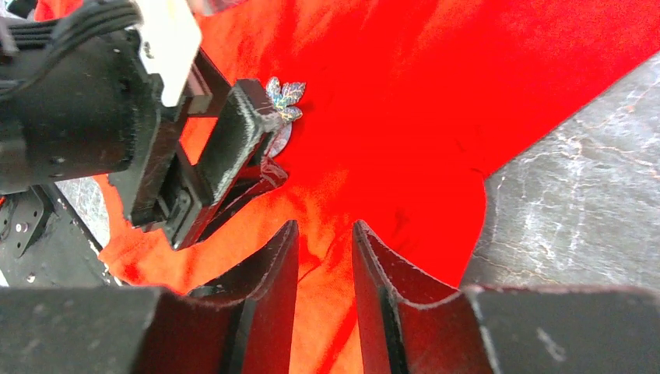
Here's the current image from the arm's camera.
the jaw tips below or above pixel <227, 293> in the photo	above
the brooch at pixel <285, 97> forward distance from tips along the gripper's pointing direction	0.11 metres
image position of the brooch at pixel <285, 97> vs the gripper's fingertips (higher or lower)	higher
